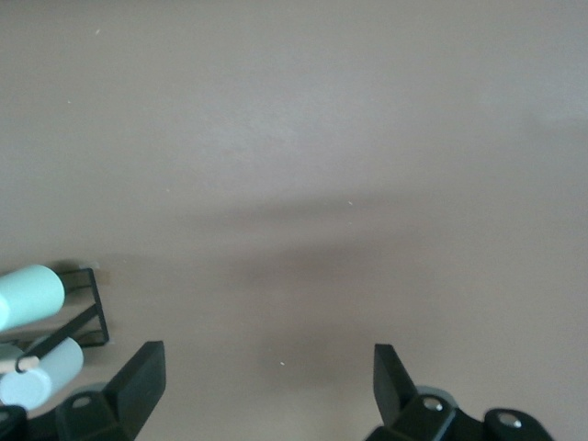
Taken left-right from the claw, the light blue cup at pixel column 31, row 291 is located 32.5 cm left.
Counting only the direction the gripper points, the light blue cup at pixel column 31, row 291 is ahead of the jaw tips by 28.4 cm.
